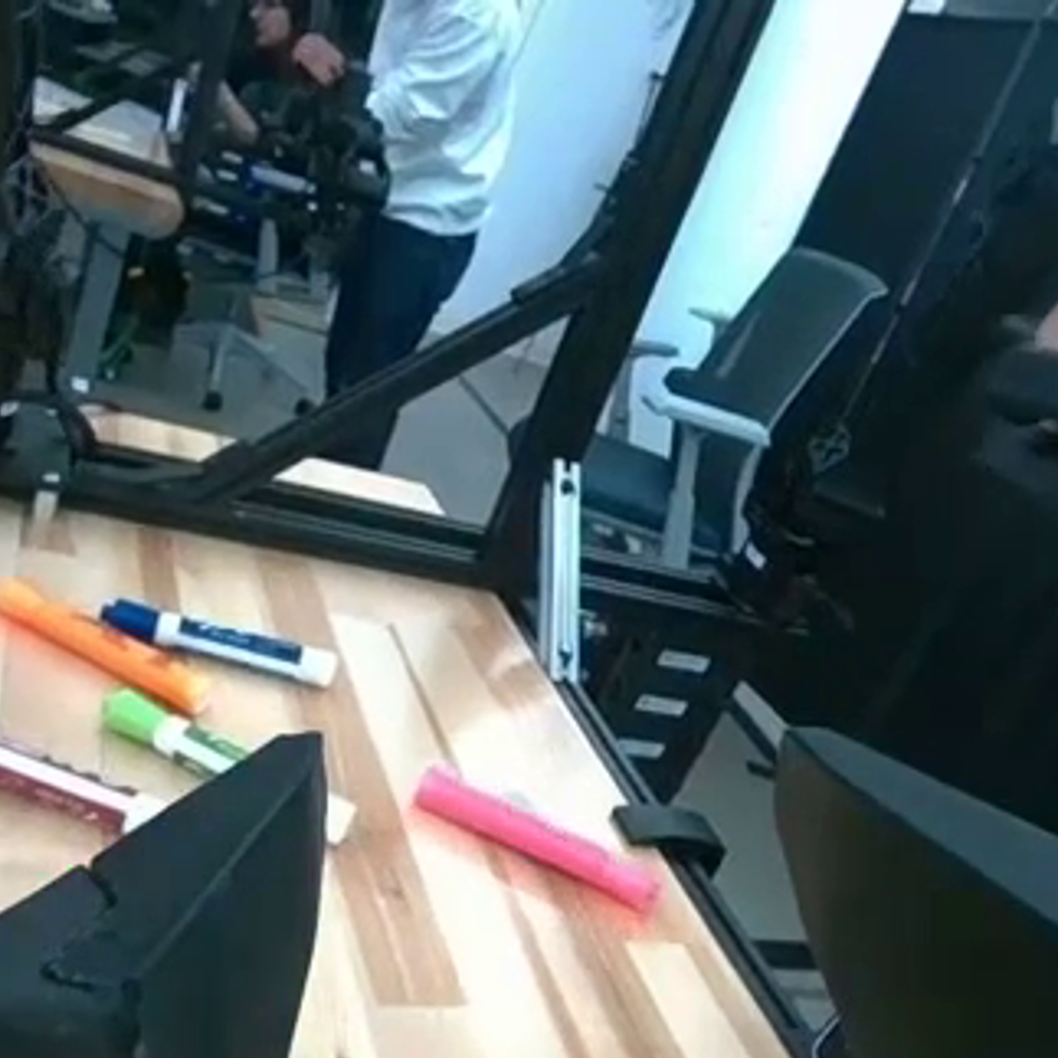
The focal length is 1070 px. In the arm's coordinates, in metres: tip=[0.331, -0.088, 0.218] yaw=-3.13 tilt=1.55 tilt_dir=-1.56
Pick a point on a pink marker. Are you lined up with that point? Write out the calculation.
Pink marker: pixel (483, 813)
Spot straight below the gripper: below the picture
Gap right in the picture ≈ 0.059 m
Gap up in the picture ≈ 0.329 m
Picture right, in the arm's axes = (cos(yaw), sin(yaw)) = (cos(-3.13), sin(-3.13)) = (-1.000, -0.012)
Picture up, in the arm's axes = (-sin(yaw), cos(yaw)) = (0.012, -1.000)
Move = gap right * picture right + gap up * picture up = 0.059 * (-1.000, -0.012) + 0.329 * (0.012, -1.000) = (-0.055, -0.330) m
Goal = tip + move = (0.331, -0.088) + (-0.055, -0.330) = (0.276, -0.418) m
Distance to move = sqrt((-0.055)^2 + (-0.330)^2) = 0.335 m
Lined up (within 0.02 m)? 0.335 >= 0.02, so no
